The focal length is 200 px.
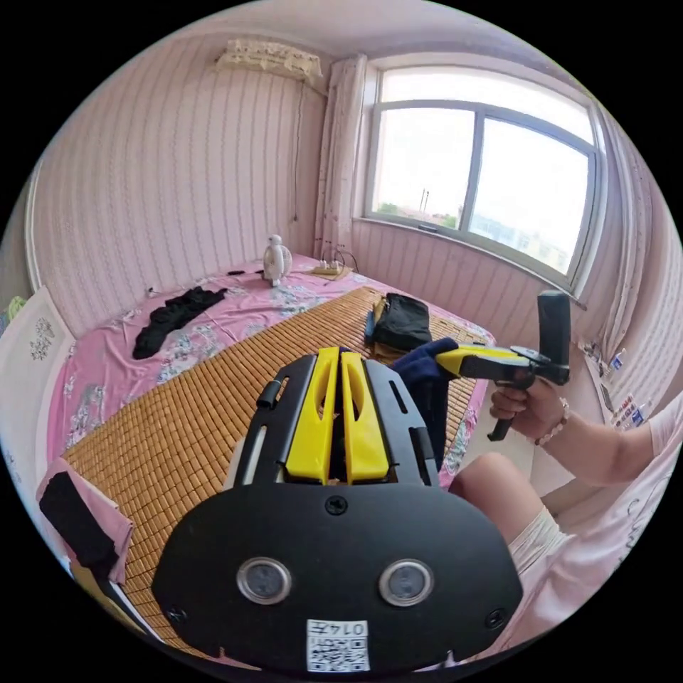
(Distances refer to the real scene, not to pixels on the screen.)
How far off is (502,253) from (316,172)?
1.987 meters

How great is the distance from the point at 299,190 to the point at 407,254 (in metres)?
1.287

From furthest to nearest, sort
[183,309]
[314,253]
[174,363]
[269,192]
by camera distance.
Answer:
1. [314,253]
2. [269,192]
3. [183,309]
4. [174,363]

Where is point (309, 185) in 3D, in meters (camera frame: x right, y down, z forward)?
(-0.353, -1.723, 1.689)

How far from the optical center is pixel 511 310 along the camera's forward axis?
4.228 ft

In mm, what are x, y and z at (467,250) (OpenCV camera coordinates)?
(1018, -794, 1335)

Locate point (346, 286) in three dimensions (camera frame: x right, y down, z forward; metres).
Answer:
(0.026, -0.425, 1.338)

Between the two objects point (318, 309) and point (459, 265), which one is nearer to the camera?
point (318, 309)

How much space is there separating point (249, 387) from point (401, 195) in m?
2.098

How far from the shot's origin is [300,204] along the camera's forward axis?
1767 millimetres

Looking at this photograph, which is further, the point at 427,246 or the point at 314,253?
the point at 314,253

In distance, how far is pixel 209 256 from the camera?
4.682ft

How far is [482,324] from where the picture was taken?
1.516 m

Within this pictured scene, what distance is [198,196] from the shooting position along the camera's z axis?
1061 mm

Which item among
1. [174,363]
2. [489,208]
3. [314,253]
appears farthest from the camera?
[314,253]

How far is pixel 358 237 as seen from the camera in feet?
6.387

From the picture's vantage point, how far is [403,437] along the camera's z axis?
0.231ft

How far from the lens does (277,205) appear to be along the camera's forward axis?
1613 millimetres

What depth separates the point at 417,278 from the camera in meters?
1.751

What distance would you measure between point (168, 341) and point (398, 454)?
45.83 inches

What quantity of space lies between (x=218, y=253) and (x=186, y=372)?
133.5 cm

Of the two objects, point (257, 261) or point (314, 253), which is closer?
point (257, 261)

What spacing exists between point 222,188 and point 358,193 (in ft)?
4.264
